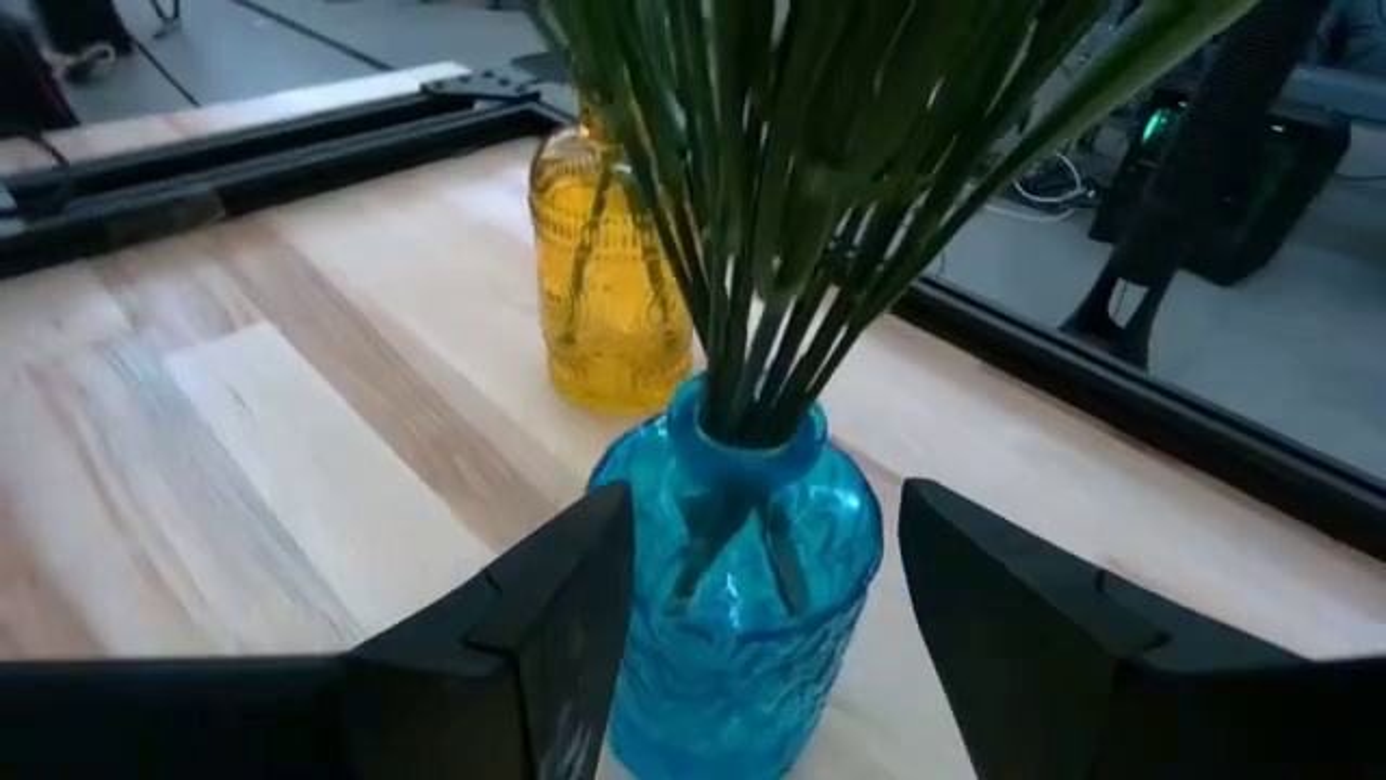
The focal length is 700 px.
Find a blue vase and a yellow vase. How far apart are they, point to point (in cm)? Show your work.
Blue vase: at (759, 518), depth ~ 12.7 cm
Yellow vase: at (613, 315), depth ~ 26.2 cm
Difference across the image ~ 6.8 cm
Depth difference = 26.2 - 12.7 = 13.5 cm
Straight-line distance = sqrt(difference across the image**2 + depth difference**2) = sqrt(6.8**2 + 13.5**2) = 15.1 cm
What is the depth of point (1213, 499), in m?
0.27
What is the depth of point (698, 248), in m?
0.10
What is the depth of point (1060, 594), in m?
0.07
